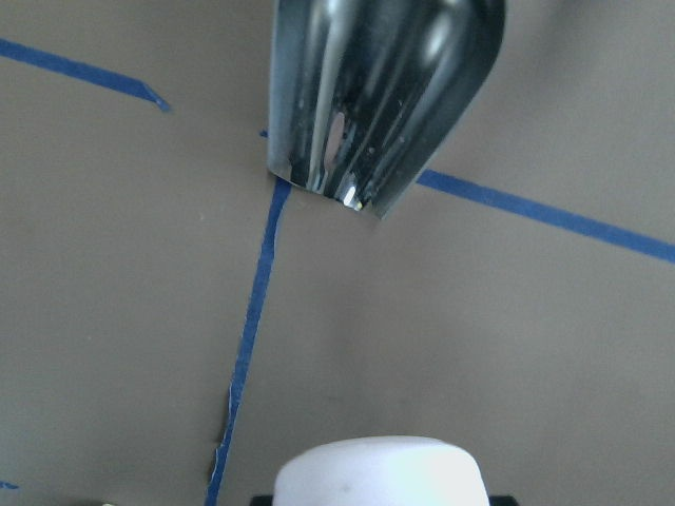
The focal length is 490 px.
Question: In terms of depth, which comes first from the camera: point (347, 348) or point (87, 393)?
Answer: point (347, 348)

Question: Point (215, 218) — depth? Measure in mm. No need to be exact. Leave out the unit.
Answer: 300

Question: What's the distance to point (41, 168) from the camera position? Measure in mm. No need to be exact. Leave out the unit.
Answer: 305

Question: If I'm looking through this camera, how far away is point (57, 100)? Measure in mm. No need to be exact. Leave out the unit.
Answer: 285

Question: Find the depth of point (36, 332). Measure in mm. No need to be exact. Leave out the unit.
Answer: 363

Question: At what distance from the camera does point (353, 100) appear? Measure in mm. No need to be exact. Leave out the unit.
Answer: 240

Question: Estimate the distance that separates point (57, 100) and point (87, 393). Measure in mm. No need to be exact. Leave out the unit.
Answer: 224

